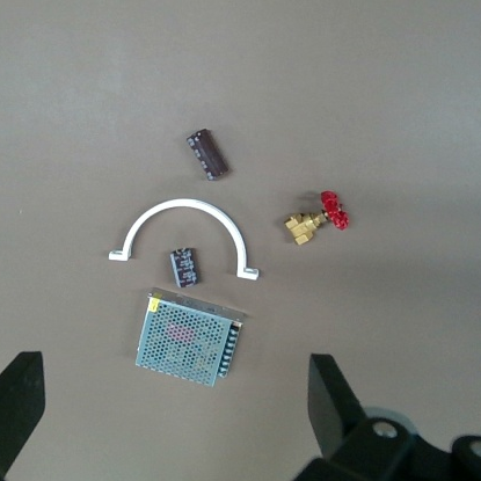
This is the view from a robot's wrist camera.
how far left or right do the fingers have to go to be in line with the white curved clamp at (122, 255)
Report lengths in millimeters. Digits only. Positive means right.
-99
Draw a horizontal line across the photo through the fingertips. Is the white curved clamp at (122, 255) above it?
yes
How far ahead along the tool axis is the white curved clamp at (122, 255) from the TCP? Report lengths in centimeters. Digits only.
42.9
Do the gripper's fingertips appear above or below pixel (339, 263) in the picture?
below
